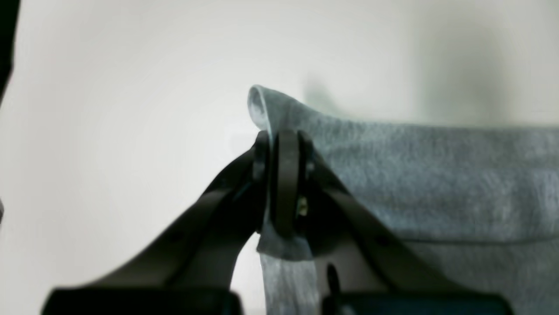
Relative to the camera, the surface at column 504, row 105 sits at a depth of 168 mm.
Along the camera's viewing axis, the surface at column 248, row 271 is 160 mm out.
Subtracting the depth of the surface at column 161, row 185 from that of the surface at column 178, row 51 gives 27 mm.
From the viewpoint of this photo, the surface at column 129, row 82 is 205 mm away.
Measured from the camera, the surface at column 119, row 102 is 202 mm away.
The depth of the surface at column 71, row 181 is 191 mm.
